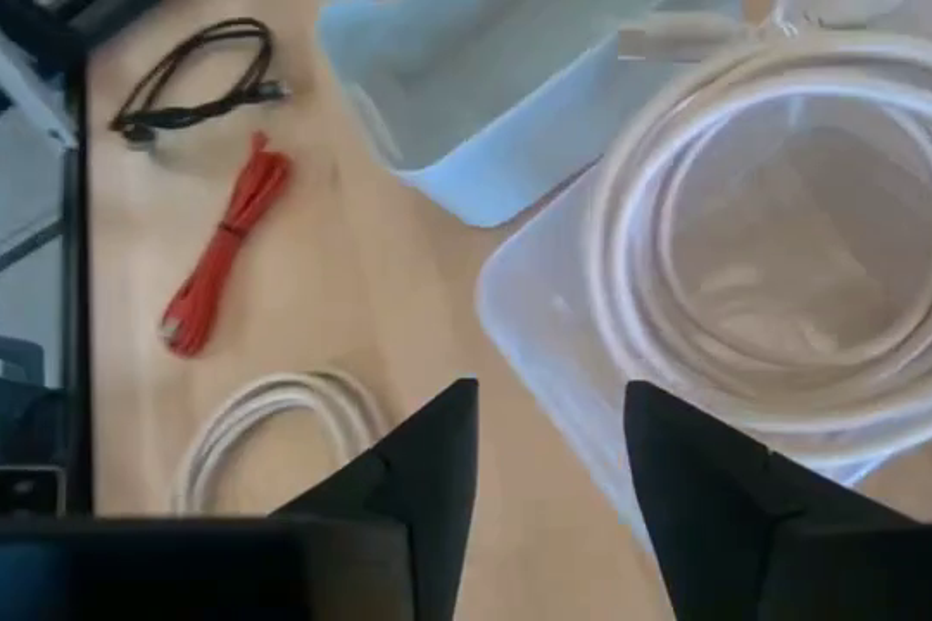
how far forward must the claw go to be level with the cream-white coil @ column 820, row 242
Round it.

About 15 centimeters.

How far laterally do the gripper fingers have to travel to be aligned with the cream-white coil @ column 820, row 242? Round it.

13 centimeters to the right.

